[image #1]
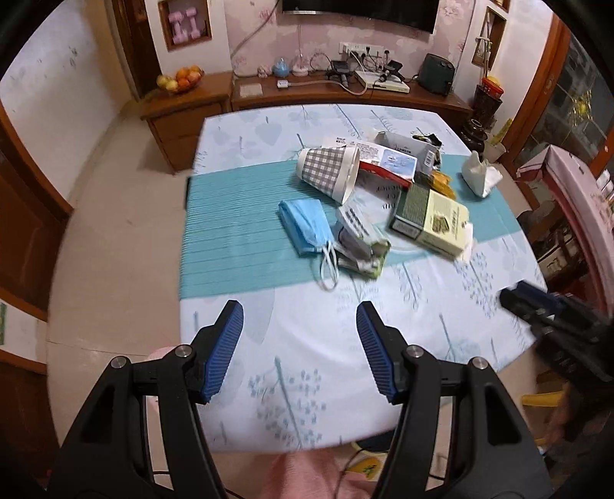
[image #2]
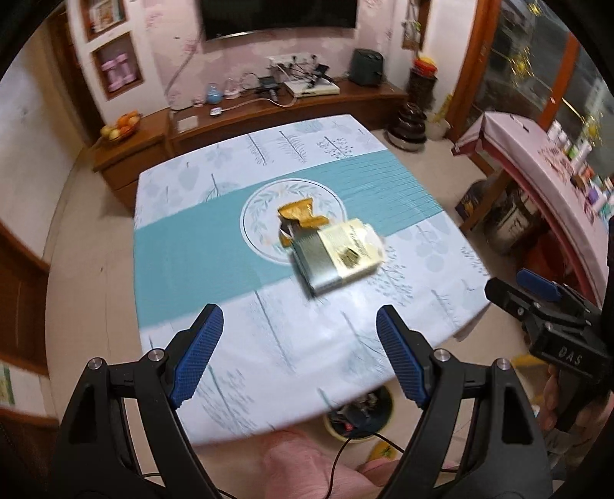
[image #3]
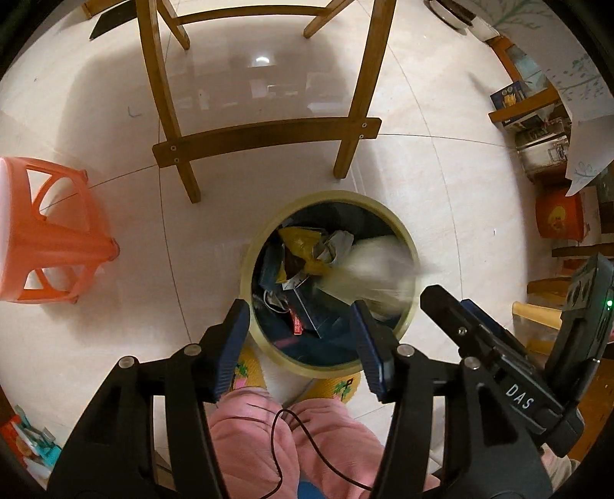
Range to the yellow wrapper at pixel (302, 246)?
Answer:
Roughly 38.7 cm
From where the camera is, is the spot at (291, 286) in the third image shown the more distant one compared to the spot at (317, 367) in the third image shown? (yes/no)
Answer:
Yes
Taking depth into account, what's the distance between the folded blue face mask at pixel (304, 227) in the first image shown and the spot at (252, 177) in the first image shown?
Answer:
Roughly 14.8 cm
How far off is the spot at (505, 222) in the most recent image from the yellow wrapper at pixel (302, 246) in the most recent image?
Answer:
Roughly 92.3 cm
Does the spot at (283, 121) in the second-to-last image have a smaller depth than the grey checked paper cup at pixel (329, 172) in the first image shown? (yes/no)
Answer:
No
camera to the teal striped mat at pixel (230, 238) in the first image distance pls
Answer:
Roughly 32.4 cm
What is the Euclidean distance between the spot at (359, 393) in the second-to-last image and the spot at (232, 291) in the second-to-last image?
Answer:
Roughly 26.7 cm
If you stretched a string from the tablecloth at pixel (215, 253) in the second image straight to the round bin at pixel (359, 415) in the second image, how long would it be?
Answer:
Roughly 76.8 cm
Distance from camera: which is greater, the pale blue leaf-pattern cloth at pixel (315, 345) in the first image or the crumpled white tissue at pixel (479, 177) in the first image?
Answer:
The crumpled white tissue
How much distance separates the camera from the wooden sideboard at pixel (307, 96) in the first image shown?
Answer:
Roughly 122.5 cm
